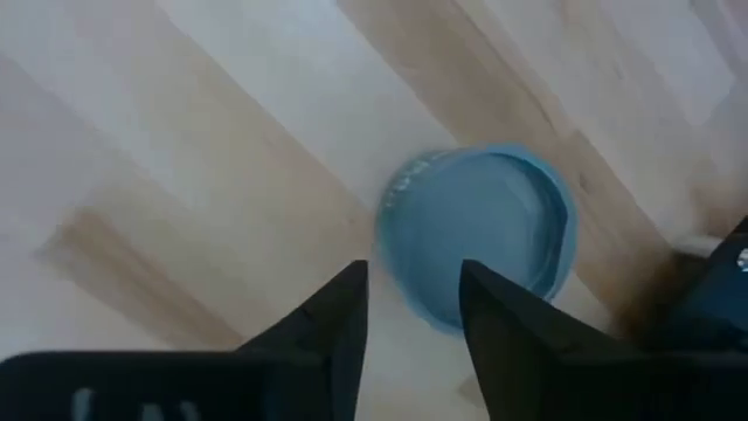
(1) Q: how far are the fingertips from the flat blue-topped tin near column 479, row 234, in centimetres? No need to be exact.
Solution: 5cm
